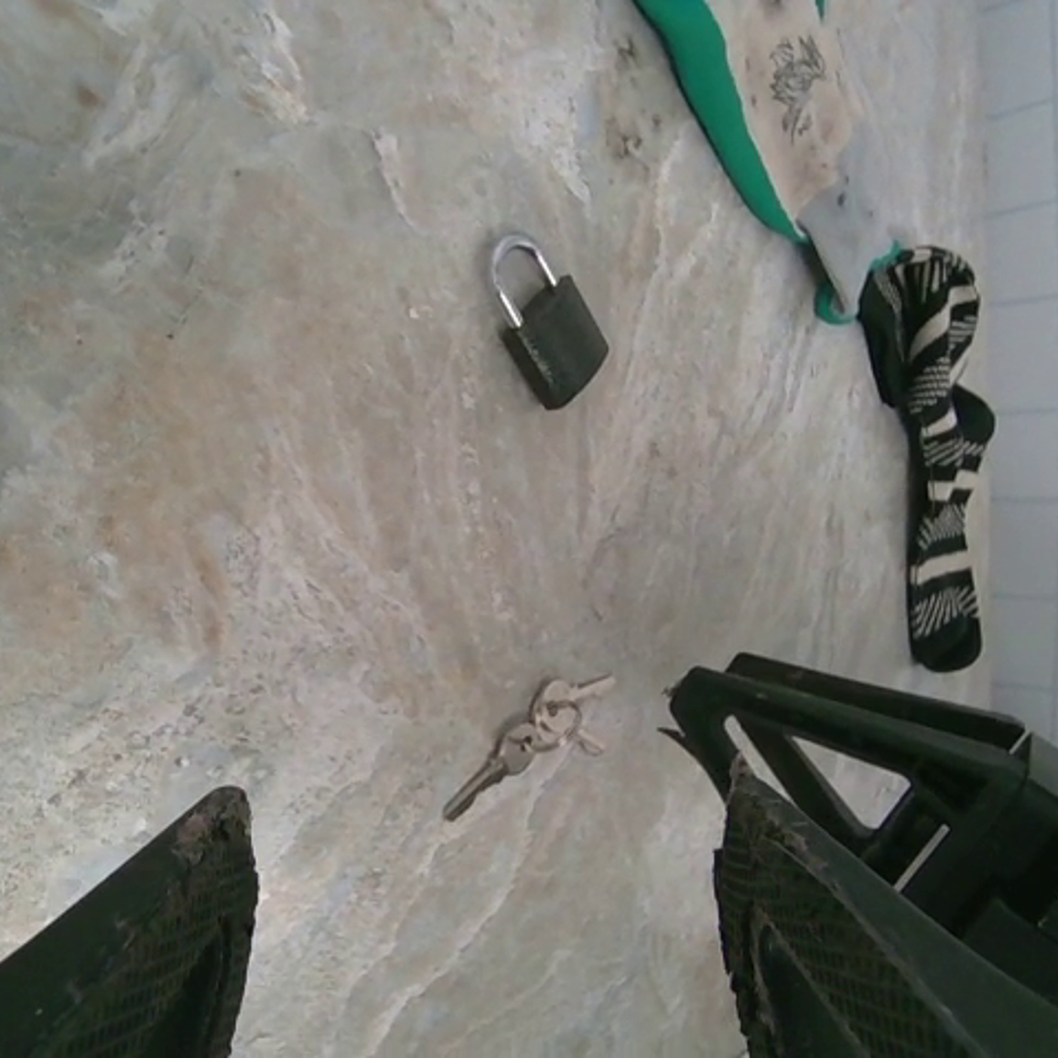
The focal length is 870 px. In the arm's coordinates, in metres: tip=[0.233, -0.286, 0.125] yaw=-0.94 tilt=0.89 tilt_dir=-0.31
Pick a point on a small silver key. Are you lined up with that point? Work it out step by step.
Small silver key: at (516, 748)
Where the gripper would land if lowered straight down: (89, 692)
Offset right in the picture ≈ 0.125 m
Offset up in the picture ≈ -0.034 m
Picture right, in the arm's axes = (cos(yaw), sin(yaw)) = (cos(-0.94), sin(-0.94)) = (0.590, -0.808)
Picture up, in the arm's axes = (-sin(yaw), cos(yaw)) = (0.808, 0.590)
Move = offset right × picture right + offset up × picture up = 0.125 × (0.590, -0.808) + (-0.034) × (0.808, 0.590) = (0.046, -0.121) m
Target = tip + move = (0.233, -0.286) + (0.046, -0.121) = (0.279, -0.407) m
Distance to move = √(0.046² + (-0.121)²) = 0.129 m
Lined up (within 0.02 m)? 0.129 ≥ 0.02, so no
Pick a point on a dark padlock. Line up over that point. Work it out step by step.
Dark padlock: at (556, 342)
Where the gripper would land if lowered straight down: (89, 692)
Offset right in the picture ≈ 0.133 m
Offset up in the picture ≈ 0.089 m
Picture right, in the arm's axes = (cos(yaw), sin(yaw)) = (cos(-0.94), sin(-0.94)) = (0.590, -0.808)
Picture up, in the arm's axes = (-sin(yaw), cos(yaw)) = (0.808, 0.590)
Move = offset right × picture right + offset up × picture up = 0.133 × (0.590, -0.808) + 0.089 × (0.808, 0.590) = (0.150, -0.055) m
Target = tip + move = (0.233, -0.286) + (0.150, -0.055) = (0.383, -0.341) m
Distance to move = √(0.150² + (-0.055)²) = 0.160 m
Already lined up (within 0.02 m)? 0.160 ≥ 0.02, so no
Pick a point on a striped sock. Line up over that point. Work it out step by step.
Striped sock: at (920, 309)
Where the gripper would land if lowered straight down: (89, 692)
Offset right in the picture ≈ 0.407 m
Offset up in the picture ≈ 0.144 m
Picture right, in the arm's axes = (cos(yaw), sin(yaw)) = (cos(-0.94), sin(-0.94)) = (0.590, -0.808)
Picture up, in the arm's axes = (-sin(yaw), cos(yaw)) = (0.808, 0.590)
Move = offset right × picture right + offset up × picture up = 0.407 × (0.590, -0.808) + 0.144 × (0.808, 0.590) = (0.356, -0.244) m
Target = tip + move = (0.233, -0.286) + (0.356, -0.244) = (0.589, -0.530) m
Distance to move = √(0.356² + (-0.244)²) = 0.432 m
Already lined up (within 0.02 m)? 0.432 ≥ 0.02, so no
